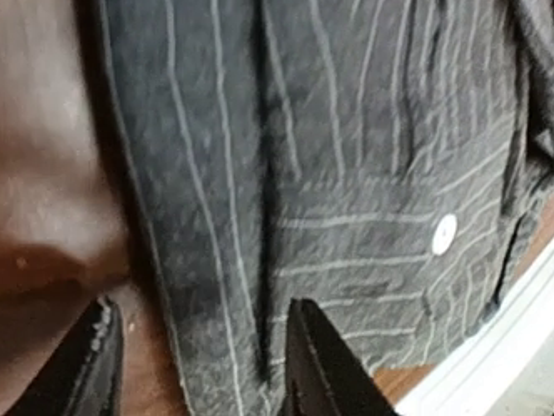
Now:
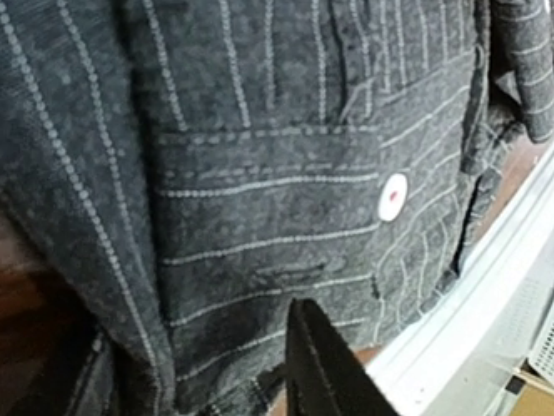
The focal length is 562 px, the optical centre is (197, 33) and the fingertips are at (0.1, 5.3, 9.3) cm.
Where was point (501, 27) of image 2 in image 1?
[538, 94]
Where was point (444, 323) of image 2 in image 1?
[487, 352]
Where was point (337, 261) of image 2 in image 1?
[397, 281]
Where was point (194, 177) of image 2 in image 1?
[301, 213]
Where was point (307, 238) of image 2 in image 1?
[377, 261]
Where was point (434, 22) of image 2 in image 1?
[482, 94]
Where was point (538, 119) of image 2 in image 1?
out of view
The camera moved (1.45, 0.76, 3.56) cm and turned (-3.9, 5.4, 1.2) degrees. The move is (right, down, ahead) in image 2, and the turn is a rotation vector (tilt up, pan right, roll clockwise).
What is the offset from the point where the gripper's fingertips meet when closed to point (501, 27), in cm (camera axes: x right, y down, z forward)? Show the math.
Same point in image 1: (538, 94)
Lens distortion: too large to triangulate
Estimated depth ≈ 14.8 cm
Right of the camera ≈ 8.9 cm
Down from the camera ≈ -0.2 cm
Offset = (right, down, depth) − fingertips = (8.9, -0.2, 14.8) − (0.1, 5.3, 9.3) = (8.8, -5.5, 5.5) cm
Would the fingertips close on that exact spot? no
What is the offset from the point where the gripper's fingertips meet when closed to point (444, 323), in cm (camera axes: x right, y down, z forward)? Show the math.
Same point in image 1: (487, 352)
Lens distortion: too large to triangulate
Estimated depth ≈ 24.6 cm
Right of the camera ≈ 12.8 cm
Down from the camera ≈ 15.0 cm
Offset = (right, down, depth) − fingertips = (12.8, 15.0, 24.6) − (0.1, 5.3, 9.3) = (12.7, 9.7, 15.3) cm
Would the fingertips close on that exact spot? no
